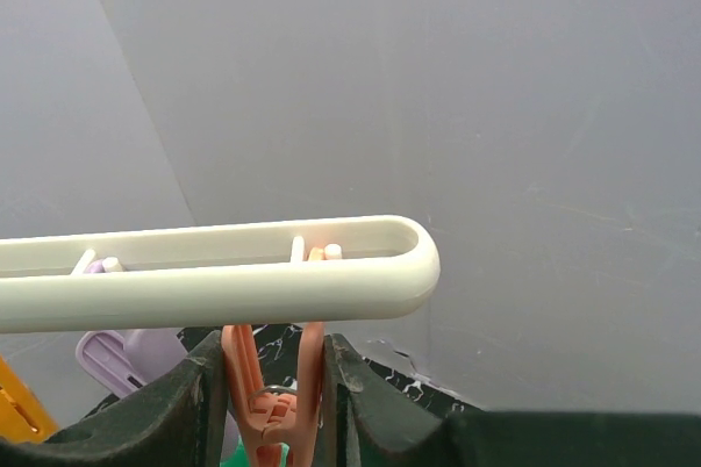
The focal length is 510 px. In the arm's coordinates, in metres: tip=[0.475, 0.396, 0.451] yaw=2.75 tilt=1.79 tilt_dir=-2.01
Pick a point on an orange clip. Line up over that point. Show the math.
Orange clip: at (277, 415)
Spot straight below the gripper: (274, 343)
Error right in the image ≈ -0.002 m
Error up in the image ≈ -0.015 m
Image right, in the arm's axes = (cos(yaw), sin(yaw)) = (cos(2.75), sin(2.75)) = (-0.924, 0.382)
Image up, in the arm's axes = (-sin(yaw), cos(yaw)) = (-0.382, -0.924)
Move = error right × image right + error up × image up = -0.002 × (-0.924, 0.382) + (-0.015) × (-0.382, -0.924) = (0.008, 0.013) m
Target = tip + move = (0.475, 0.396) + (0.008, 0.013) = (0.483, 0.409) m
Length of the move = √(0.008² + 0.013²) = 0.015 m
Already lined up (within 0.02 m)? 0.015 < 0.02, so yes
